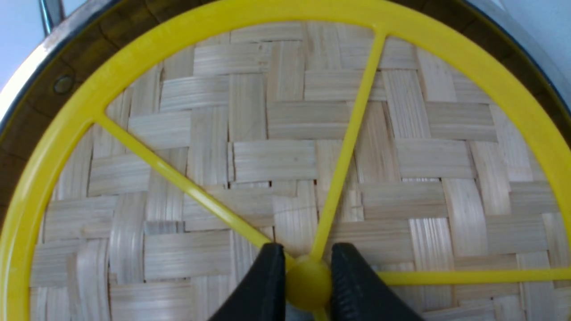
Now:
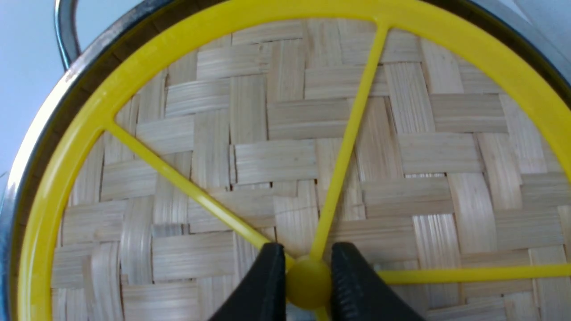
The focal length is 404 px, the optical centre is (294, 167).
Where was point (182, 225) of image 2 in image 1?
[176, 223]
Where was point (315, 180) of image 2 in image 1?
[314, 180]
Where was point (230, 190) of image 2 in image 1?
[228, 188]
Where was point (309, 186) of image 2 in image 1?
[308, 186]
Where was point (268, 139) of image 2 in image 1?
[268, 138]
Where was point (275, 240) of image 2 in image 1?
[273, 239]
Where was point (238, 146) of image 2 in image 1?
[237, 144]
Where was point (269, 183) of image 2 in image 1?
[268, 182]
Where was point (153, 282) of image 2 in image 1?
[144, 282]
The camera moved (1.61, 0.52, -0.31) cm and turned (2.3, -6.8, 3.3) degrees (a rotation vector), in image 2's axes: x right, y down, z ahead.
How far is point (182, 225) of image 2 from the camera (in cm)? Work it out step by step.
In image 1: (176, 223)
Lens distortion: small
With the camera's turn undone = (176, 223) rotated by (-2.3, 6.8, -3.3) degrees = (230, 243)
Parallax in x = 230 - 182 = 48 px
Pixels from centre = 230 - 294 = -64 px
Depth = (focal length * move right - pixels from centre * move ahead) / parallax = (404 * 1.61 - (-64) * (-0.31)) / 48 = (650.44 - 19.84) / 48 = 630.6 / 48 = 13.1 cm
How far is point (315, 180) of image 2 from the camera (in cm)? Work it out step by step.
In image 1: (314, 180)
Lens distortion: small
With the camera's turn undone = (314, 180) rotated by (-2.3, 6.8, -3.3) degrees = (364, 194)
Parallax in x = 364 - 315 = 49 px
Pixels from centre = 364 - 294 = 70 px
Depth = (focal length * move right - pixels from centre * move ahead) / parallax = (404 * 1.61 - 70 * (-0.31)) / 49 = (650.44 - (-21.7)) / 49 = 672.14 / 49 = 13.7 cm
